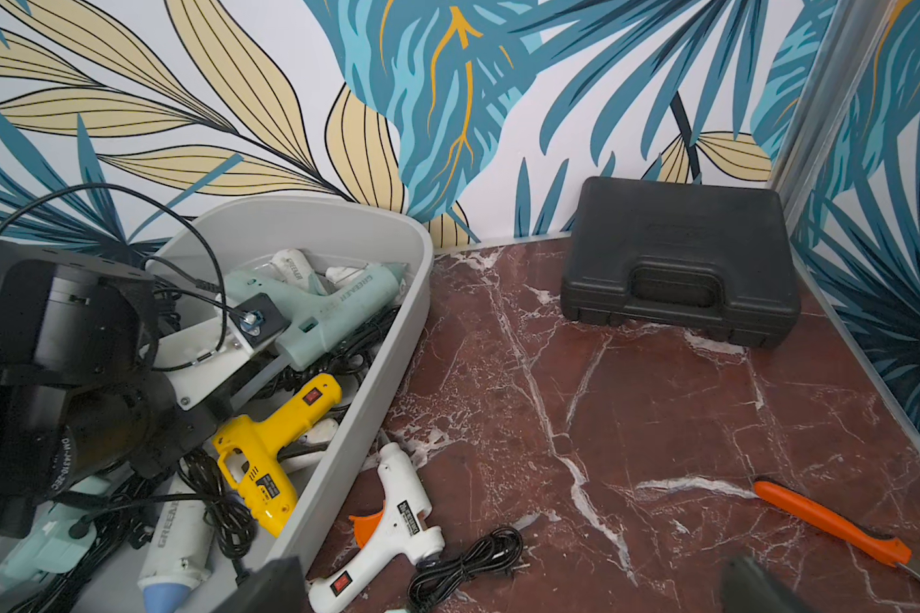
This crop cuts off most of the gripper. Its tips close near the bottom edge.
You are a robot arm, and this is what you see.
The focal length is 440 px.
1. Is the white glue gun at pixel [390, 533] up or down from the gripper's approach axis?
Down
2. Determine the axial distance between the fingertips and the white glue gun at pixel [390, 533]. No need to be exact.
20 cm
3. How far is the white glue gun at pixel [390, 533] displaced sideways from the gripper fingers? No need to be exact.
Left 10 cm
